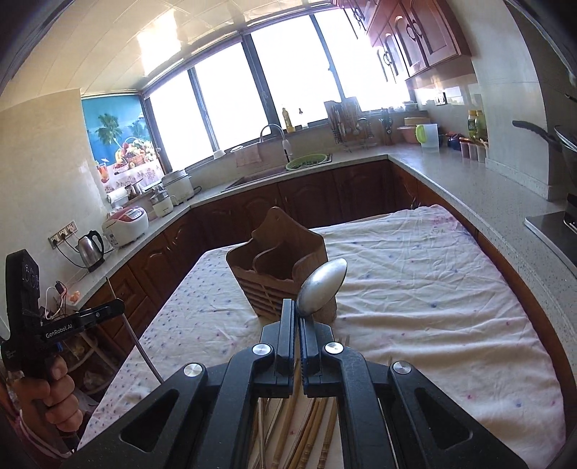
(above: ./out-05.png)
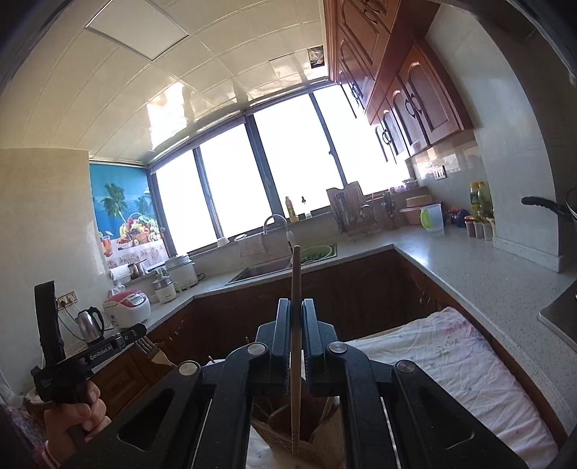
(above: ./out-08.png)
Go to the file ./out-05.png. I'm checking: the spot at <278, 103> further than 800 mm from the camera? yes
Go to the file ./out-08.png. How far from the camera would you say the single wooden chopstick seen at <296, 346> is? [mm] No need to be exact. 113
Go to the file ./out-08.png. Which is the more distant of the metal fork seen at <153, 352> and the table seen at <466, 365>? table
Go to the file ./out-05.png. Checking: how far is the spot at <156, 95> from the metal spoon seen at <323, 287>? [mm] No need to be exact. 2846
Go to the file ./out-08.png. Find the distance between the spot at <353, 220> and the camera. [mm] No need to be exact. 1564
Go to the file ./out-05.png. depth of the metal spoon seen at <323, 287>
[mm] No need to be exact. 111
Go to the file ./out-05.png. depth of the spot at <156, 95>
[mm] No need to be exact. 1720
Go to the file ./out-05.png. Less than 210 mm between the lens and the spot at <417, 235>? no
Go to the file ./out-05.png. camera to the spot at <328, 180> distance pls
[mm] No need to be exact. 1299
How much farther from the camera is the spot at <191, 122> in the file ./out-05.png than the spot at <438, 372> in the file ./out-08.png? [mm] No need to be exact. 1562
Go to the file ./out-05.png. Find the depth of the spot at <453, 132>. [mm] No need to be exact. 1024
